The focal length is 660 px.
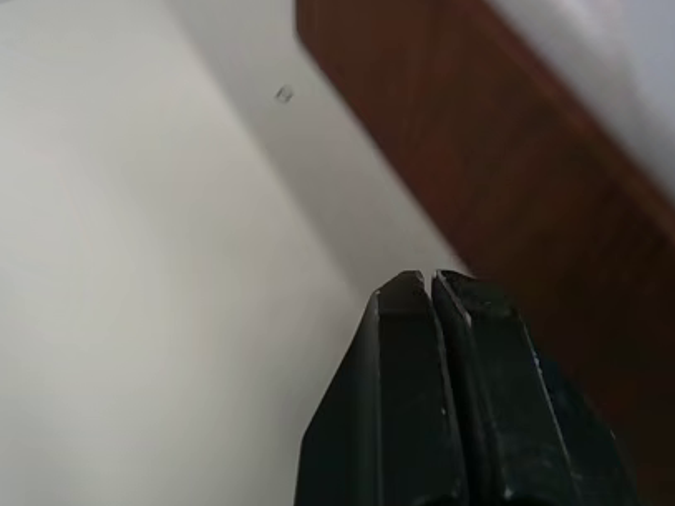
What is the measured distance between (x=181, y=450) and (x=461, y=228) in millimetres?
63

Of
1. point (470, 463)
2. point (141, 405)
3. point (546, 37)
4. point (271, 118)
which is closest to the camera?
point (470, 463)

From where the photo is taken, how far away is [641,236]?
8.0 centimetres

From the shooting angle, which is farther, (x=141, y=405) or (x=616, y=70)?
(x=141, y=405)

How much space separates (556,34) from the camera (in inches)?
3.21

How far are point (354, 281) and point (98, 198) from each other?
0.05 meters

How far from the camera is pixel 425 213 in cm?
13.4

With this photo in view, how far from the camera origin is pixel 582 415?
0.222 ft

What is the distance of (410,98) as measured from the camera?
0.384 ft

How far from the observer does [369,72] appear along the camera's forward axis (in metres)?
0.13

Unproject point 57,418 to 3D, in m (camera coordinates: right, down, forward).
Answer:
(-0.048, 0.028, 0.114)

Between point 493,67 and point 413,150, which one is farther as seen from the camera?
point 413,150

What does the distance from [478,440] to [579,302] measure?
46 mm

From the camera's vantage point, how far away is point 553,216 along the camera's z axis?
9.5cm

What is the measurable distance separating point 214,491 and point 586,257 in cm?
7.0

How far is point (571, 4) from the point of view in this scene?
0.259 feet

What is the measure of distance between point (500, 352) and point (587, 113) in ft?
0.11

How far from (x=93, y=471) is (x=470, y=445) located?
7.4cm

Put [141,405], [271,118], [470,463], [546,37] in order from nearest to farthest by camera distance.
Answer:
[470,463] → [546,37] → [141,405] → [271,118]

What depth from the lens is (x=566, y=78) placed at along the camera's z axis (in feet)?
0.27

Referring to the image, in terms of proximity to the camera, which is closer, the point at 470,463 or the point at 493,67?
the point at 470,463

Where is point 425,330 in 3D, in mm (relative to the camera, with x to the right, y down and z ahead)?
(10, 9, 77)

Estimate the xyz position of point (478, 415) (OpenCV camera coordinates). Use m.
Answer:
(0.014, 0.016, 0.063)
